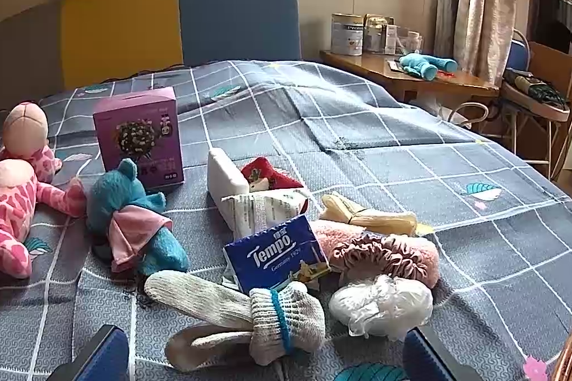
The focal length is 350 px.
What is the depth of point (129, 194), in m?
0.33
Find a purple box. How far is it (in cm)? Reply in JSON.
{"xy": [136, 126], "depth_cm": 37.8}
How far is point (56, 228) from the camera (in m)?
0.36
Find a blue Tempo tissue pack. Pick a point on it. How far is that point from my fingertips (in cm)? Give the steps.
Where the fingertips would meet: at (266, 320), depth ≈ 12.9 cm
Blue Tempo tissue pack: at (282, 253), depth ≈ 27.3 cm
Ahead = object depth - fingertip depth = 27.3 - 12.9 = 14.4 cm
Right of the fingertips ≈ 1.4 cm
Down from the fingertips ≈ -1.5 cm
Total distance = sqrt(ahead^2 + right^2 + down^2) = sqrt(14.4^2 + 1.4^2 + (-1.5)^2) = 14.5 cm
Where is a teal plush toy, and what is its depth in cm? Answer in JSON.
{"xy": [127, 222], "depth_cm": 31.4}
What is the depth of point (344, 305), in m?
0.24
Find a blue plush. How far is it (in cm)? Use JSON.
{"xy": [118, 190], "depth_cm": 32.5}
